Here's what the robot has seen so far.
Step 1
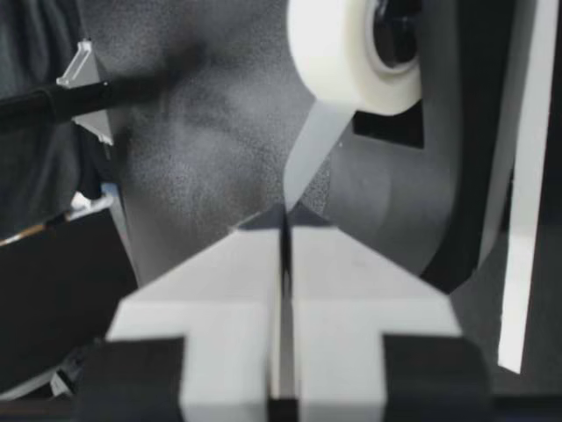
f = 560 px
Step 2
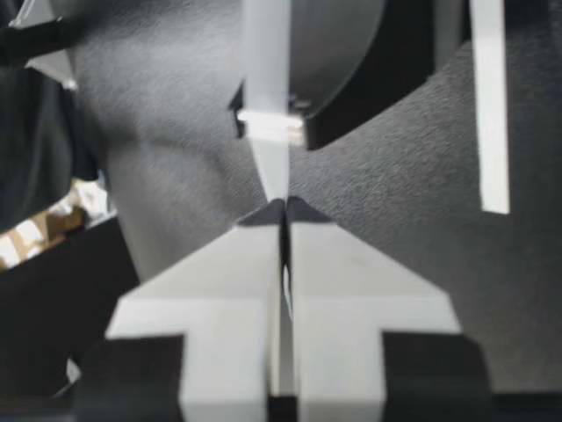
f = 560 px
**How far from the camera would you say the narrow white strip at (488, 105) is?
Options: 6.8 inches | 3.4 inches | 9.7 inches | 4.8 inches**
6.8 inches

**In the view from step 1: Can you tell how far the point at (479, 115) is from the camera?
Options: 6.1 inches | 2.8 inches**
6.1 inches

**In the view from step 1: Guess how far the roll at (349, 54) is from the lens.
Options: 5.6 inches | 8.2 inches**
5.6 inches

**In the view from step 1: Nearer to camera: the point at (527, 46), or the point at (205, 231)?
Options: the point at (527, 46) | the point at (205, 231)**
the point at (527, 46)

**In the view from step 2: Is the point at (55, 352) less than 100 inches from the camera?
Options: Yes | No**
Yes

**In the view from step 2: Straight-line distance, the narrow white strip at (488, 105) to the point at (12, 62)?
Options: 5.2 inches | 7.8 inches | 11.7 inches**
11.7 inches

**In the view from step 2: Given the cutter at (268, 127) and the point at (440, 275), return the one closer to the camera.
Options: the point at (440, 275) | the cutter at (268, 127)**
the cutter at (268, 127)

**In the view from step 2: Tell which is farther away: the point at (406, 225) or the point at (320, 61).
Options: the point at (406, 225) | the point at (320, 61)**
the point at (406, 225)

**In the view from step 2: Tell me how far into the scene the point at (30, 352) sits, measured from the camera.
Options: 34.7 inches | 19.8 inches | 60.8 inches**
60.8 inches

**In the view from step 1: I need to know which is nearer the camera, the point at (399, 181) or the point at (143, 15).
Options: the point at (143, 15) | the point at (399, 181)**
the point at (399, 181)

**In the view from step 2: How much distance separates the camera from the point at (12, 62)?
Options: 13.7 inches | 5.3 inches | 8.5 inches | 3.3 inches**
13.7 inches

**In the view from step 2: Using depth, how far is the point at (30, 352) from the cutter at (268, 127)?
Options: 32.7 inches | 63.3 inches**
63.3 inches

